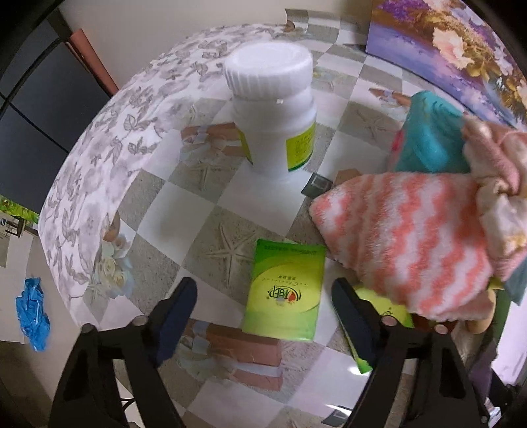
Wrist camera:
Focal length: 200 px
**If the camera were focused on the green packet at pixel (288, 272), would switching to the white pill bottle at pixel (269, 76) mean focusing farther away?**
no

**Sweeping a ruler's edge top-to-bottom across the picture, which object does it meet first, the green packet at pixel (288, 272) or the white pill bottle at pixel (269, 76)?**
the white pill bottle

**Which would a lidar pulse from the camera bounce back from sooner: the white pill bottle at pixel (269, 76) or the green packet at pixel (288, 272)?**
the white pill bottle

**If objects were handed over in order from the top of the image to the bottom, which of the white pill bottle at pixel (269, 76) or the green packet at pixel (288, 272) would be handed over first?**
the white pill bottle

